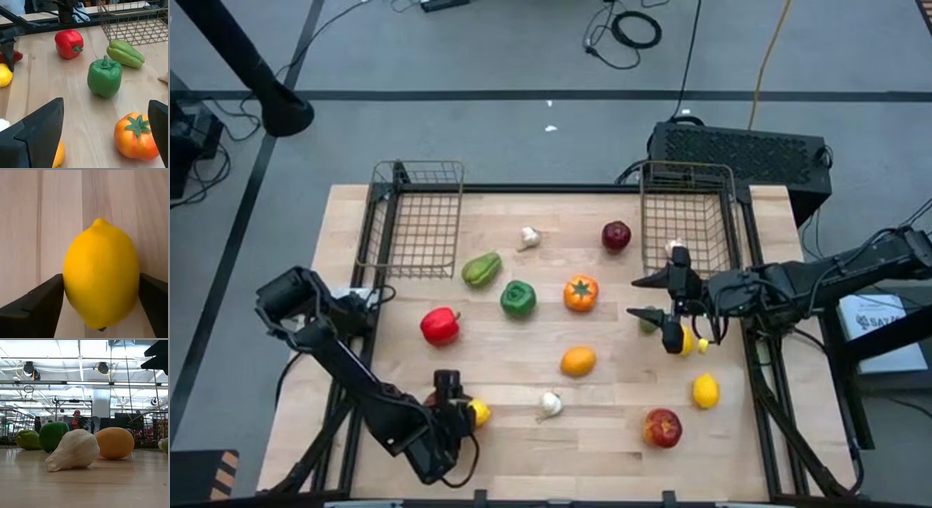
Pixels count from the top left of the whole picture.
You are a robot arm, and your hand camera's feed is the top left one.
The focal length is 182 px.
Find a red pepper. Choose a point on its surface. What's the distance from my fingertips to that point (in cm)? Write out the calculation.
Where the fingertips would meet: at (109, 105), depth ≈ 10.9 cm
Red pepper: at (69, 43), depth ≈ 49.4 cm
Ahead = object depth − fingertip depth = 49.4 − 10.9 = 38.5 cm
Right of the fingertips ≈ -7.0 cm
Down from the fingertips ≈ -10.2 cm
Distance = √(ahead² + right² + down²) = √(38.5² + (-7.0)² + (-10.2)²) = 40.4 cm
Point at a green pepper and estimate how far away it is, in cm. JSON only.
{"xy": [104, 76], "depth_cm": 36.4}
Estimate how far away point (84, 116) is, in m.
0.380
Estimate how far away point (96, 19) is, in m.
0.685
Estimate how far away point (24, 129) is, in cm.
6.6
